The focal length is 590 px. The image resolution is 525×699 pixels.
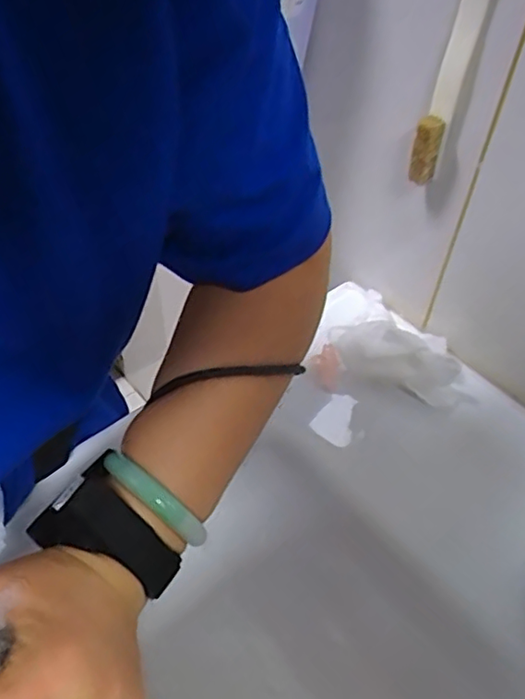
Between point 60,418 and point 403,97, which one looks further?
point 403,97

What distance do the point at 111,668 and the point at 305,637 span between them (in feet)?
0.929

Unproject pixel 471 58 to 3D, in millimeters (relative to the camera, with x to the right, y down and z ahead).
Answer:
(142, -199, 415)

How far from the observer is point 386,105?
0.482m

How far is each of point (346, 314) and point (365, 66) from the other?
0.809 feet

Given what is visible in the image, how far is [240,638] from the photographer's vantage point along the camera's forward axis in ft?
1.649

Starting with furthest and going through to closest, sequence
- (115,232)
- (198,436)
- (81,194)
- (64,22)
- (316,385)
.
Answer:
(316,385)
(198,436)
(115,232)
(81,194)
(64,22)

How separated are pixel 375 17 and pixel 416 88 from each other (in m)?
0.065

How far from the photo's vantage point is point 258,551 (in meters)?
0.517

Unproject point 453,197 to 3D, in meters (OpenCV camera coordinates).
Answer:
(0.155, -0.124, 0.492)

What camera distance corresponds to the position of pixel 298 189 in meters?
0.317

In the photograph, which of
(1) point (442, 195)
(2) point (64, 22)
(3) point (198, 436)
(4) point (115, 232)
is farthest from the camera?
(1) point (442, 195)

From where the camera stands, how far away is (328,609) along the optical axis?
0.485m

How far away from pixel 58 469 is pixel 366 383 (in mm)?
281

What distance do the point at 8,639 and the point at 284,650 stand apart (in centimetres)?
31.5

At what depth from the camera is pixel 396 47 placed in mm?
455

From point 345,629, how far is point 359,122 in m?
0.422

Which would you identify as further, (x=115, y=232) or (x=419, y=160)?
(x=419, y=160)

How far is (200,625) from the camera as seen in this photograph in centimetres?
51.1

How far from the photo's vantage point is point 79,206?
251 mm

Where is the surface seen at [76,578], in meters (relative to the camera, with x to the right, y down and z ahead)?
(-0.085, 0.104, 0.263)

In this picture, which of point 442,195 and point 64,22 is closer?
point 64,22

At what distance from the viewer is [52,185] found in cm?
23.6
